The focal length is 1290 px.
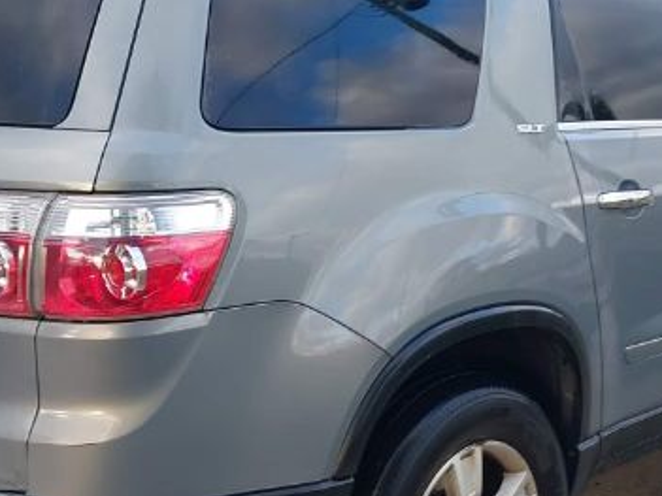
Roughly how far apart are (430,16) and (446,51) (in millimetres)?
90

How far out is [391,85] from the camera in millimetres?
2861

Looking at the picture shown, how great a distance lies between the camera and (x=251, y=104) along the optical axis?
2.58 metres

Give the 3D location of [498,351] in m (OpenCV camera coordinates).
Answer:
(0.40, 0.25, 3.07)

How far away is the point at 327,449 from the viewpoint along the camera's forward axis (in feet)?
8.42

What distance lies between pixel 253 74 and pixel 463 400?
2.86 ft

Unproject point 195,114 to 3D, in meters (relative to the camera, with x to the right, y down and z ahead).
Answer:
(-0.26, -0.26, 2.48)

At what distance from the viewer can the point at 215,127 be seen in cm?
249

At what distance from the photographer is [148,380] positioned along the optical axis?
7.71 ft

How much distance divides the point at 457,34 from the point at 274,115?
0.67 m

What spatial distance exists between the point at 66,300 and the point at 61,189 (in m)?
0.20

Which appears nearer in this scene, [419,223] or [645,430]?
[419,223]

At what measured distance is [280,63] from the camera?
2.66m

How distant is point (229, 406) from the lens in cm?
243

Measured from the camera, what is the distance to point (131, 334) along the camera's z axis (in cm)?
233

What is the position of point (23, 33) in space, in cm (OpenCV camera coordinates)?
(-61, -43, 259)

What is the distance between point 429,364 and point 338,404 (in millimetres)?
369

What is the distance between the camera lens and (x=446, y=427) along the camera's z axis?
281cm

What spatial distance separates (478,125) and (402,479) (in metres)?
0.84
